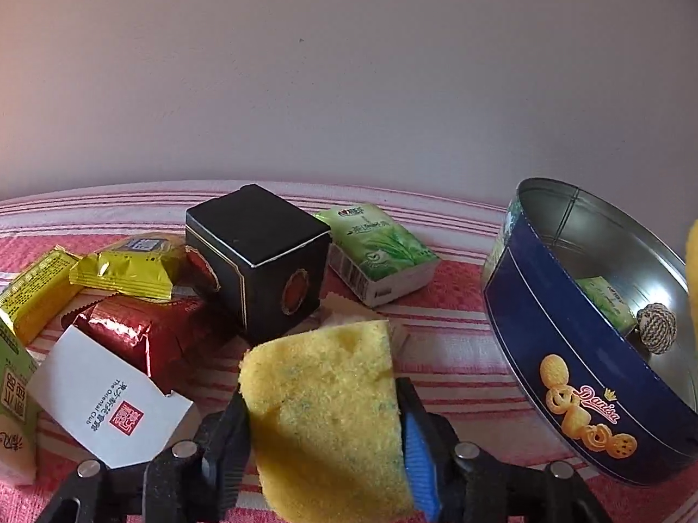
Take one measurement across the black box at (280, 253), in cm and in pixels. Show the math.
Real size ≈ 6.1 cm
Endpoints: (211, 281), (329, 234)
Apparent size = √((329 - 211)² + (281 - 234)²) = 127 px
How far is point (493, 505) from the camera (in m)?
0.05
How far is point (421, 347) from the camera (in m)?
0.18
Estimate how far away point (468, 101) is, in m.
0.26
